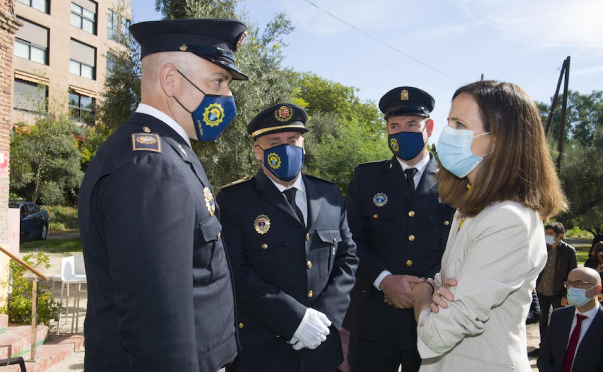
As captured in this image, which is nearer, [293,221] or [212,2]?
[293,221]

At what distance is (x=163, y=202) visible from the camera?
1572 mm

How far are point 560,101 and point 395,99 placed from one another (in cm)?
7251

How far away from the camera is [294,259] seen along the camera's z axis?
3057 millimetres

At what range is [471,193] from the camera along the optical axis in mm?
2018

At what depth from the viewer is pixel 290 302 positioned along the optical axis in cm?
282

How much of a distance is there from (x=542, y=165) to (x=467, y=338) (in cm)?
80

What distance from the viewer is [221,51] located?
6.79 ft

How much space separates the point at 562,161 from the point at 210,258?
106ft

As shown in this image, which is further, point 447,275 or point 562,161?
point 562,161

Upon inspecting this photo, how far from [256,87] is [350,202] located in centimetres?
890

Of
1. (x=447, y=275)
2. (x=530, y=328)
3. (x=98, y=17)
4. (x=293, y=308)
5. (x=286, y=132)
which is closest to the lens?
(x=447, y=275)

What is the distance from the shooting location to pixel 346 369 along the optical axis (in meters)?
3.88

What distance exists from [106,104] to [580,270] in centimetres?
1106

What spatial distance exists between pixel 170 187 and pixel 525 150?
1.45 m

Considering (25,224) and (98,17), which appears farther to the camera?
(98,17)

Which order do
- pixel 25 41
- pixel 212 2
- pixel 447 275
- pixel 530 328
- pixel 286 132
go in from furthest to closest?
pixel 25 41, pixel 212 2, pixel 530 328, pixel 286 132, pixel 447 275

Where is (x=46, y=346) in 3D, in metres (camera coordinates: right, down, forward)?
(-3.74, 2.35, 6.80)

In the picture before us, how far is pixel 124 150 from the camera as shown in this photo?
1.67m

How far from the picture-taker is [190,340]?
62.9 inches

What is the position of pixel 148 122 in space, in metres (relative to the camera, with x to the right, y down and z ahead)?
(-0.62, -0.26, 1.88)

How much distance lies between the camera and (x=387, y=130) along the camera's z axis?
3.82m

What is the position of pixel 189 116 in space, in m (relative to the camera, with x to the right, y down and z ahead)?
(-0.49, -0.30, 2.01)
